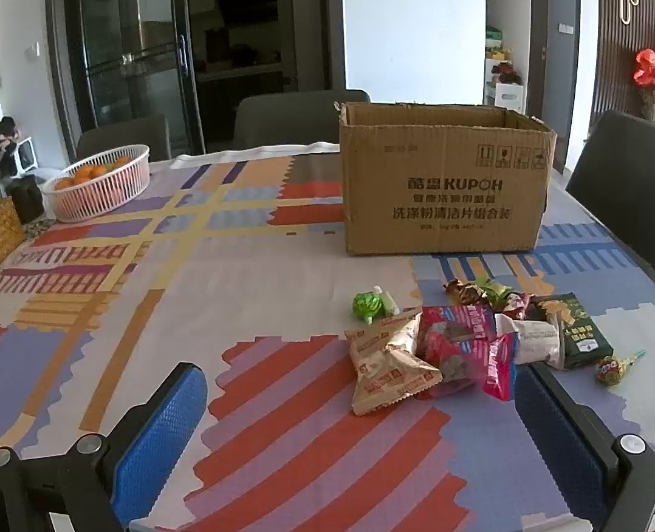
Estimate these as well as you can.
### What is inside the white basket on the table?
Orange, round fruit.

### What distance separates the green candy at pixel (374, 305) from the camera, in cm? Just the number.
33.1

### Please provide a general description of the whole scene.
A table covered with a colourful patterned cloth holds a brown cardboard box, a basket of orange fruit and a small pile of wrapped snacks. Dark chairs stand around the table, and a doorway with dark framing is visible in the background. Two gripper fingers with blue pads extend into the view from the lower corners.

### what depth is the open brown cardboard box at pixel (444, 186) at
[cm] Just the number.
36.7

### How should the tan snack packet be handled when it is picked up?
It should be gripped gently so that the packet and its contents are not crushed.

